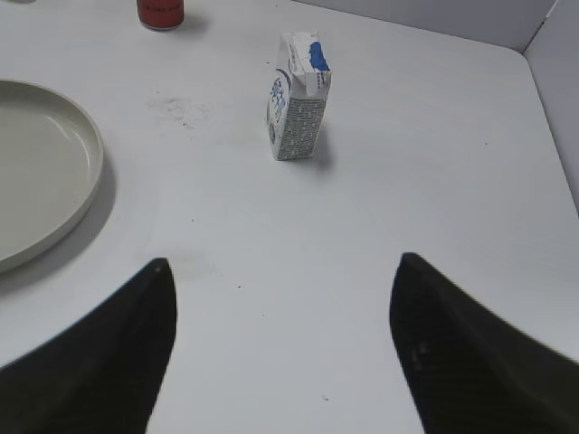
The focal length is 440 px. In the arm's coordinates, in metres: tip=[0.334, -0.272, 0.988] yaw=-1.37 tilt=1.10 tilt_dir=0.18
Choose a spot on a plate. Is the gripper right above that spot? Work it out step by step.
Plate: pixel (54, 154)
Going straight down, the gripper lands: below the picture
Offset right in the picture ≈ -0.199 m
Offset up in the picture ≈ 0.236 m
Picture right, in the arm's axes = (cos(yaw), sin(yaw)) = (cos(-1.37), sin(-1.37)) = (0.199, -0.980)
Picture up, in the arm's axes = (-sin(yaw), cos(yaw)) = (0.980, 0.199)
Move = offset right × picture right + offset up × picture up = -0.199 × (0.199, -0.980) + 0.236 × (0.980, 0.199) = (0.192, 0.242) m
Goal = tip + move = (0.334, -0.272) + (0.192, 0.242) = (0.526, -0.030) m
Distance to move = √(0.192² + 0.242²) = 0.309 m
Lined up (within 0.02 m)? 0.309 ≥ 0.02, so no
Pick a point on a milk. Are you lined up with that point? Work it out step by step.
Milk: pixel (298, 100)
Going straight down, the gripper lands: below the picture
Offset right in the picture ≈ 0.020 m
Offset up in the picture ≈ 0.253 m
Picture right, in the arm's axes = (cos(yaw), sin(yaw)) = (cos(-1.37), sin(-1.37)) = (0.199, -0.980)
Picture up, in the arm's axes = (-sin(yaw), cos(yaw)) = (0.980, 0.199)
Move = offset right × picture right + offset up × picture up = 0.020 × (0.199, -0.980) + 0.253 × (0.980, 0.199) = (0.252, 0.031) m
Goal = tip + move = (0.334, -0.272) + (0.252, 0.031) = (0.586, -0.241) m
Distance to move = √(0.252² + 0.031²) = 0.254 m
Lined up (within 0.02 m)? 0.254 ≥ 0.02, so no
